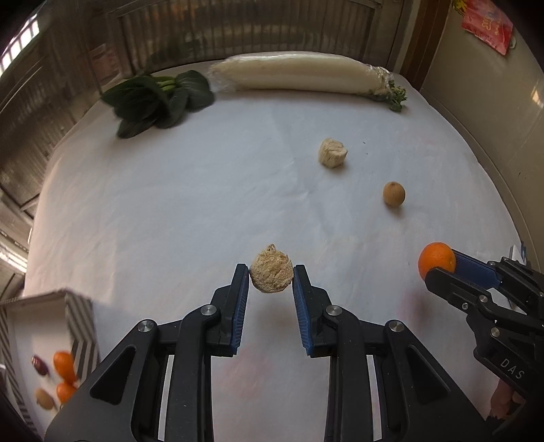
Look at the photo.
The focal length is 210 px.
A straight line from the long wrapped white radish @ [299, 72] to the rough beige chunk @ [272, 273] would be 29.1 cm long.
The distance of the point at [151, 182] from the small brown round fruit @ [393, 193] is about 24.7 cm.
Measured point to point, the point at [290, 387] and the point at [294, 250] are 10.8 cm apart.
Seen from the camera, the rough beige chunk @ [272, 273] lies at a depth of 11.2 cm.
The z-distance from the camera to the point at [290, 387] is 11.3 cm.
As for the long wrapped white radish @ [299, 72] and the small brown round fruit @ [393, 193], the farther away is the long wrapped white radish.
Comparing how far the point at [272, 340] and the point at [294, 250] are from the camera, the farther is the point at [294, 250].
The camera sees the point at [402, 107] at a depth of 30.0 cm.
